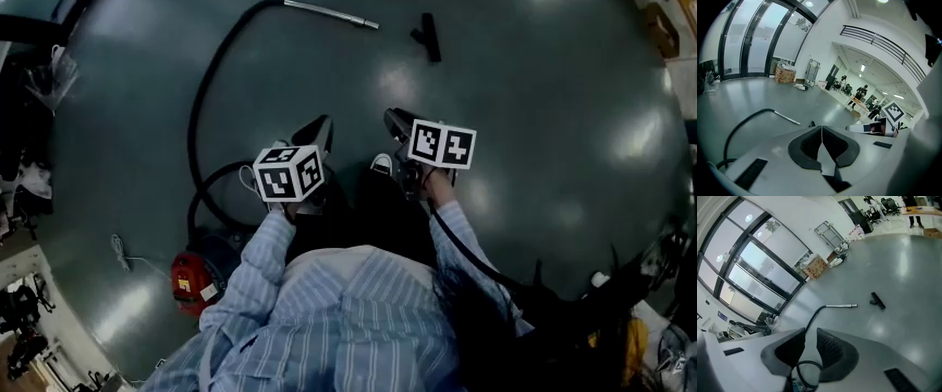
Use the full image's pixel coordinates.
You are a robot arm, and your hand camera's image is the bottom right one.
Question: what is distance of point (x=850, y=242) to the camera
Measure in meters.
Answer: 2.115 m

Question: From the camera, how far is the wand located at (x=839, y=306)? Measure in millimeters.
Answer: 1011 mm

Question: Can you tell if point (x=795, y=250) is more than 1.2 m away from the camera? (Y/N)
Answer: Y

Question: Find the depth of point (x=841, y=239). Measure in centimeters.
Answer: 202.8 cm

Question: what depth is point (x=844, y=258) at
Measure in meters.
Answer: 1.732 m

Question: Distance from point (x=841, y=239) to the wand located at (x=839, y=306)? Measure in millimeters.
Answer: 2325 mm

